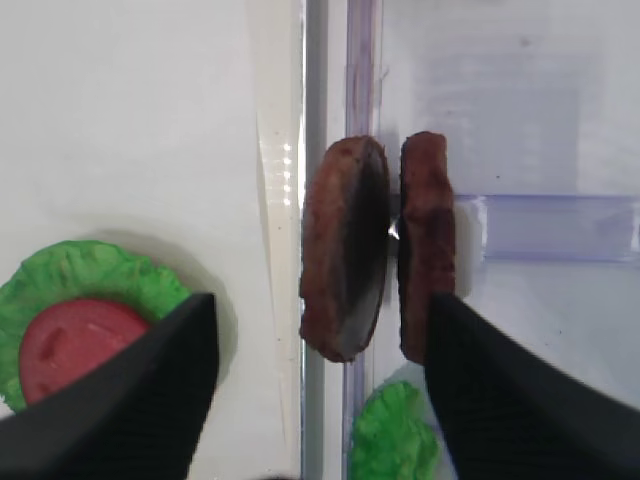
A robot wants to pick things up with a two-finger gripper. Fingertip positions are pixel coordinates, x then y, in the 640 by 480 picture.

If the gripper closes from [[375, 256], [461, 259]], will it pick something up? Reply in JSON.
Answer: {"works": true}

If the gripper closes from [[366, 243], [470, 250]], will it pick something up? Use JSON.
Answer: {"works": true}

